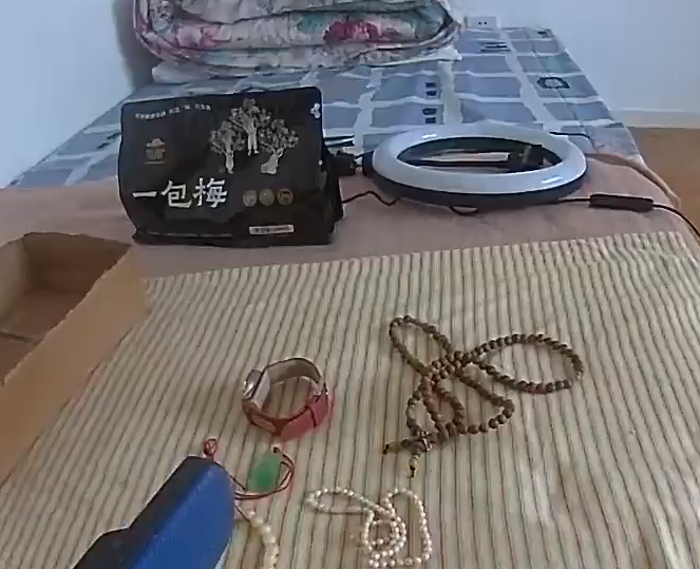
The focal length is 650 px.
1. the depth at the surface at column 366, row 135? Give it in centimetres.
It's 95.4 cm away.
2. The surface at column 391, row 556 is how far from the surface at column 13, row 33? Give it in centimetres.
approx 106.0 cm
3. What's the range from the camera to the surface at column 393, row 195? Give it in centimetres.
I'd estimate 72.7 cm.
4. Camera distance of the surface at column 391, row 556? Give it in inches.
Its depth is about 13.2 in.
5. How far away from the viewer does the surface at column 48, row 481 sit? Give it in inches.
Looks like 16.0 in.
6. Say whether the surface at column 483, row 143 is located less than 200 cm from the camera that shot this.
Yes.
